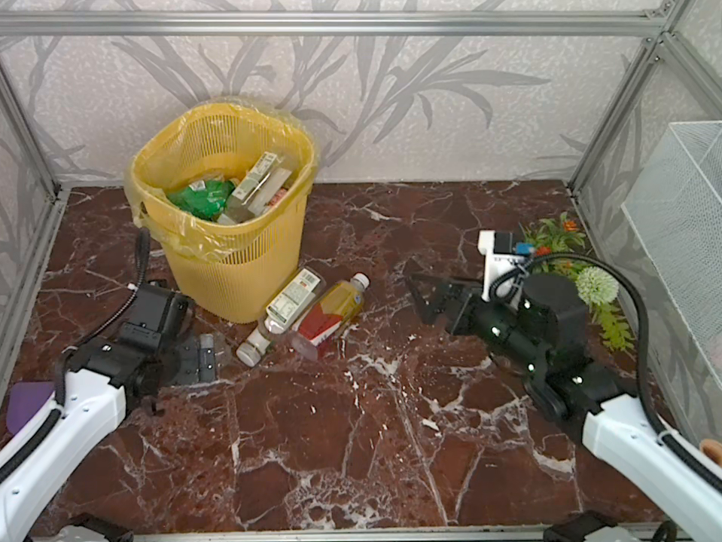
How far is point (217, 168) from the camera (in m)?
1.01
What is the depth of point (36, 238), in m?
1.20
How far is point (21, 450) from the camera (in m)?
0.48
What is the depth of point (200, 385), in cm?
93.3
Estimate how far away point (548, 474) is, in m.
0.84
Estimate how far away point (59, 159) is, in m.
1.21
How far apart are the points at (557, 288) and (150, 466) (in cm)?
63.8
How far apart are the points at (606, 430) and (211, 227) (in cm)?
52.0
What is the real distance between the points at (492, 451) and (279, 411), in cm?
34.1
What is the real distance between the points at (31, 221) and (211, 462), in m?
0.68
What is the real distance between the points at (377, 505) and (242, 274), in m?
0.40
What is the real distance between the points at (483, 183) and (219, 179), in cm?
61.8
